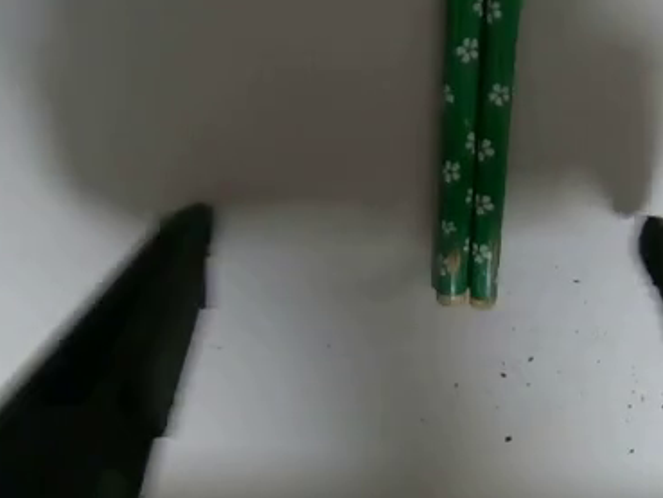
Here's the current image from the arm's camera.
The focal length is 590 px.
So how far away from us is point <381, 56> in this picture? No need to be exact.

Maybe 0.13m.

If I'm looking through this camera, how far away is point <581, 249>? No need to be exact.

Its depth is about 0.14m.

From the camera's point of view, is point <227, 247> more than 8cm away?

Yes

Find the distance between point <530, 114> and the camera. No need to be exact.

Roughly 0.13m from the viewpoint.

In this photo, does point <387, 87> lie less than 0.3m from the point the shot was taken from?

Yes

